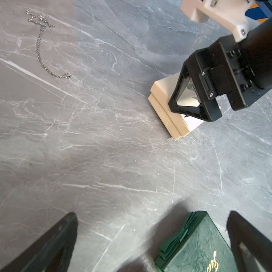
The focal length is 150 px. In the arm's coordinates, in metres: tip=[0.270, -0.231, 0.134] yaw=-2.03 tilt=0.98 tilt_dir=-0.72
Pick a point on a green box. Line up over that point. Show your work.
Green box: pixel (194, 245)
Spot straight below the gripper: (119, 216)
Gap right in the image ≈ 0.085 m
Gap up in the image ≈ -0.028 m
Image right, in the arm's axes = (cos(yaw), sin(yaw)) = (cos(-2.03), sin(-2.03)) = (-0.443, -0.896)
Image up, in the arm's axes = (-sin(yaw), cos(yaw)) = (0.896, -0.443)
Move = gap right × image right + gap up × image up = 0.085 × (-0.443, -0.896) + (-0.028) × (0.896, -0.443) = (-0.063, -0.064) m
Target = tip + move = (0.270, -0.231) + (-0.063, -0.064) = (0.207, -0.295) m
Length of the move = √((-0.063)² + (-0.064)²) = 0.090 m
Lined up before moving (within 0.02 m)? 0.090 ≥ 0.02, so no
